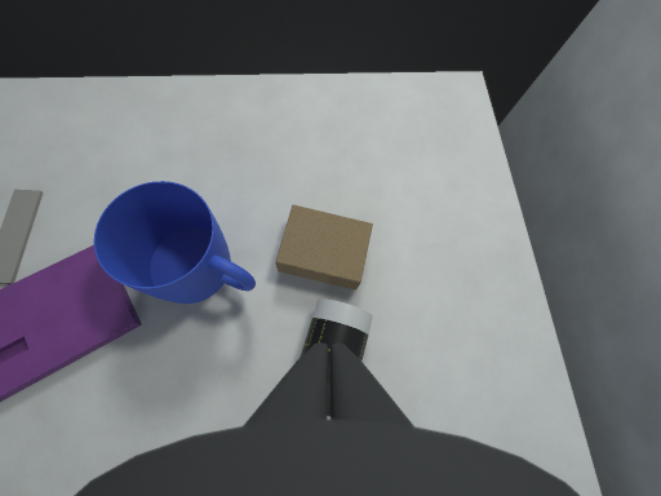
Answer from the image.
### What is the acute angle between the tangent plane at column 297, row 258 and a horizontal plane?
1 deg

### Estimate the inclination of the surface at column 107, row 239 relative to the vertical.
0 deg

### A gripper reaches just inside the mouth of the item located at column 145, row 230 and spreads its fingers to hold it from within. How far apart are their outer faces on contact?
7.4 centimeters

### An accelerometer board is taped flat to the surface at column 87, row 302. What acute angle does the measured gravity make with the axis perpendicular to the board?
0 deg

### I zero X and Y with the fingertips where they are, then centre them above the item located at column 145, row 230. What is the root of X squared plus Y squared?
13.4 centimeters

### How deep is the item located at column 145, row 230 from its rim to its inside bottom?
7.6 centimeters

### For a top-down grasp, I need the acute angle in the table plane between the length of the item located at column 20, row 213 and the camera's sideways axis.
89 deg

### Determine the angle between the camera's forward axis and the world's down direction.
19 deg

